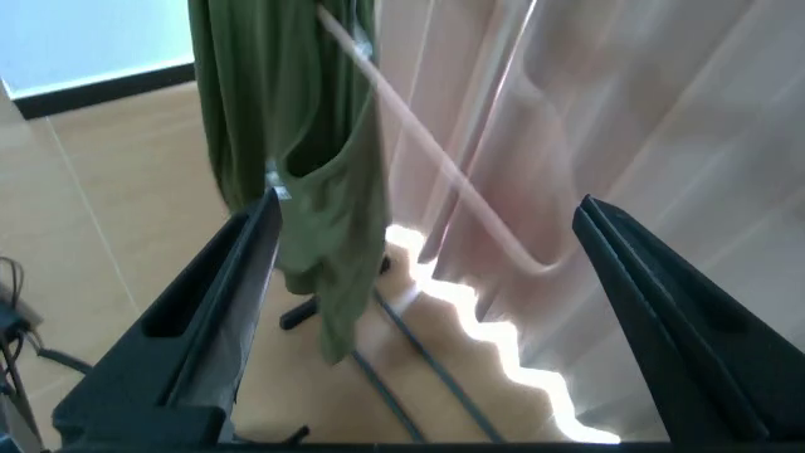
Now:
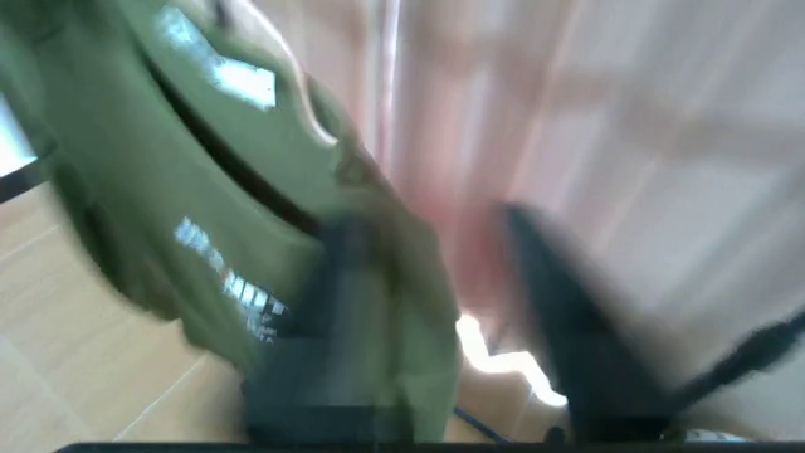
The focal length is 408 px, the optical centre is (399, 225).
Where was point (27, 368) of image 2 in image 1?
[109, 244]
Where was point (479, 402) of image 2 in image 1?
[499, 408]
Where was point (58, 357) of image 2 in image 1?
[135, 243]
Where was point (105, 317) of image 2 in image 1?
[181, 221]
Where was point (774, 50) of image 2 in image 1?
out of view
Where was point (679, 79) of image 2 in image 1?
out of view
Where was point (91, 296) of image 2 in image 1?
[174, 199]
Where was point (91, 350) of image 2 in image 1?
[162, 245]
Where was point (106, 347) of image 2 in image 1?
[175, 247]
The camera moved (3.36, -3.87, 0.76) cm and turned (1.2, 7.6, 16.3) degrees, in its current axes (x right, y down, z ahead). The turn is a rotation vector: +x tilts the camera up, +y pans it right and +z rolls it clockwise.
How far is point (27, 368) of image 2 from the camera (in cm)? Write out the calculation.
Same point in image 1: (109, 244)
Lens distortion: too large to triangulate
Depth by eye ≈ 107.4 cm
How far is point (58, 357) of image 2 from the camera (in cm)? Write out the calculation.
Same point in image 1: (135, 243)
Lens distortion: too large to triangulate
Depth by eye ≈ 109.3 cm
